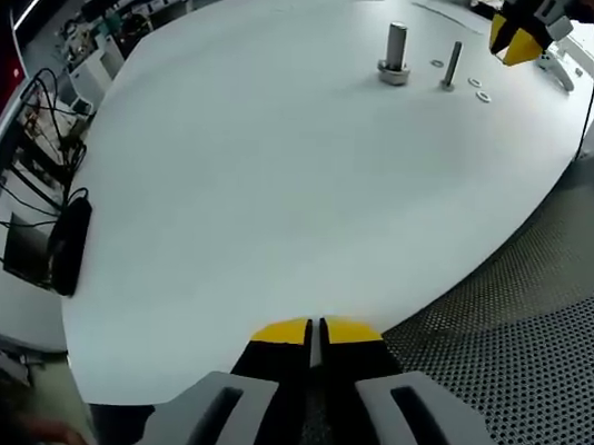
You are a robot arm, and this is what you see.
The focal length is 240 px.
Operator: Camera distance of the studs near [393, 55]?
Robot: Depth: 17.3 cm.
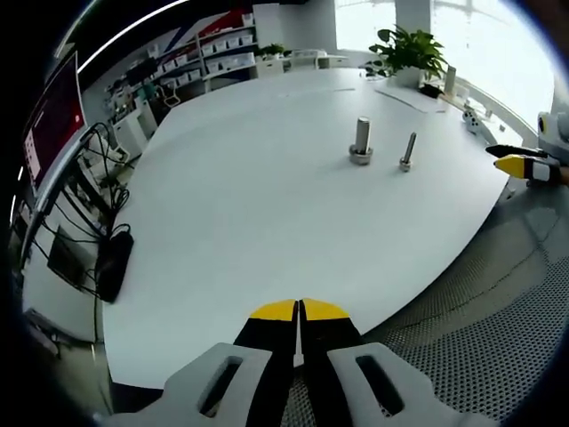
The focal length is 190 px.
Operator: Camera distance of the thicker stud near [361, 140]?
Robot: Depth: 23.3 cm.
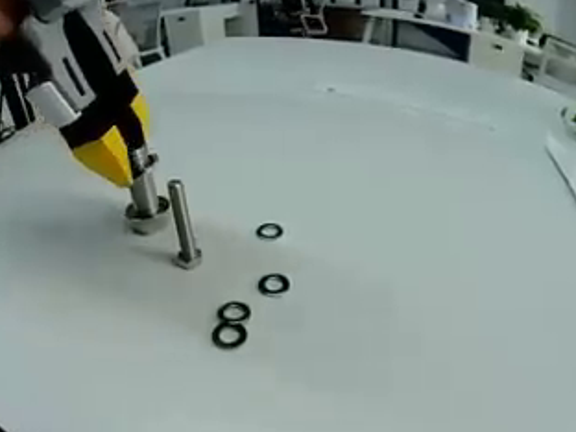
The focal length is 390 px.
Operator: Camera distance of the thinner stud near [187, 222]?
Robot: Depth: 24.2 cm.
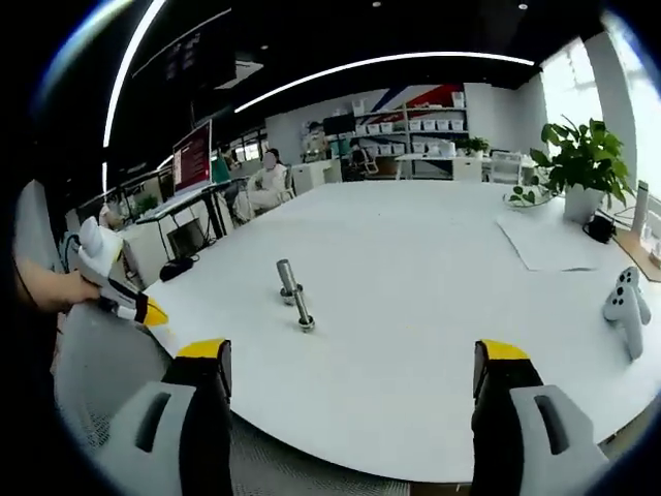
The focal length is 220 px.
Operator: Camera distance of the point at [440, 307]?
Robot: Depth: 26.7 cm.
